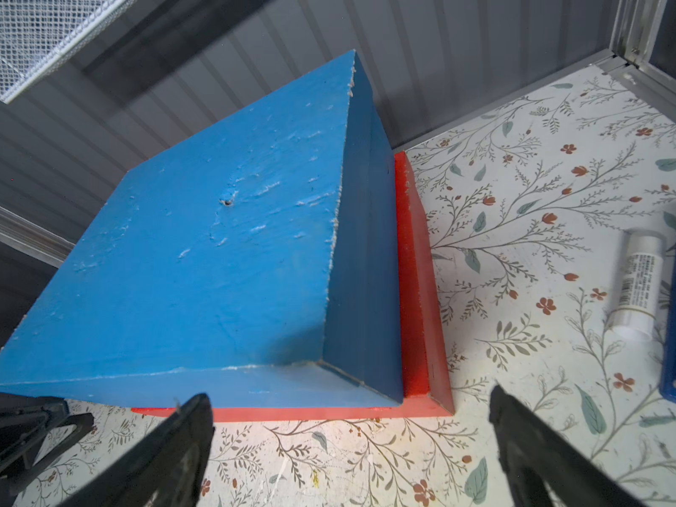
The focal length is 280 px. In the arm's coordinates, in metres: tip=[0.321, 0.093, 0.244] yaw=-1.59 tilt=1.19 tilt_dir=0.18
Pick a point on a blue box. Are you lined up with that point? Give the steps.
Blue box: pixel (224, 284)
Going straight down, the gripper lands at: (469, 467)
Offset right in the picture ≈ -0.080 m
Offset up in the picture ≈ 0.063 m
Picture right, in the arm's axes = (cos(yaw), sin(yaw)) = (cos(-1.59), sin(-1.59)) = (-0.019, -1.000)
Picture up, in the arm's axes = (-sin(yaw), cos(yaw)) = (1.000, -0.019)
Move = offset right × picture right + offset up × picture up = -0.080 × (-0.019, -1.000) + 0.063 × (1.000, -0.019) = (0.065, 0.079) m
Target = tip + move = (0.321, 0.093) + (0.065, 0.079) = (0.386, 0.172) m
Length of the move = √(0.065² + 0.079²) = 0.102 m
Lined up (within 0.02 m)? 0.102 ≥ 0.02, so no
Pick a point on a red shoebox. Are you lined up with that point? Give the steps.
Red shoebox: pixel (426, 384)
Going straight down, the gripper lands at: (469, 467)
Offset right in the picture ≈ -0.002 m
Offset up in the picture ≈ 0.036 m
Picture right, in the arm's axes = (cos(yaw), sin(yaw)) = (cos(-1.59), sin(-1.59)) = (-0.019, -1.000)
Picture up, in the arm's axes = (-sin(yaw), cos(yaw)) = (1.000, -0.019)
Move = offset right × picture right + offset up × picture up = -0.002 × (-0.019, -1.000) + 0.036 × (1.000, -0.019) = (0.036, 0.001) m
Target = tip + move = (0.321, 0.093) + (0.036, 0.001) = (0.357, 0.094) m
Length of the move = √(0.036² + 0.001²) = 0.036 m
Lined up (within 0.02 m)? 0.036 ≥ 0.02, so no
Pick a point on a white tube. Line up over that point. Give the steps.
White tube: pixel (629, 324)
Going straight down, the gripper lands at: (469, 467)
Offset right in the picture ≈ 0.156 m
Offset up in the picture ≈ 0.088 m
Picture right, in the arm's axes = (cos(yaw), sin(yaw)) = (cos(-1.59), sin(-1.59)) = (-0.019, -1.000)
Picture up, in the arm's axes = (-sin(yaw), cos(yaw)) = (1.000, -0.019)
Move = offset right × picture right + offset up × picture up = 0.156 × (-0.019, -1.000) + 0.088 × (1.000, -0.019) = (0.085, -0.158) m
Target = tip + move = (0.321, 0.093) + (0.085, -0.158) = (0.406, -0.065) m
Length of the move = √(0.085² + (-0.158)²) = 0.179 m
Lined up before moving (within 0.02 m)? 0.179 ≥ 0.02, so no
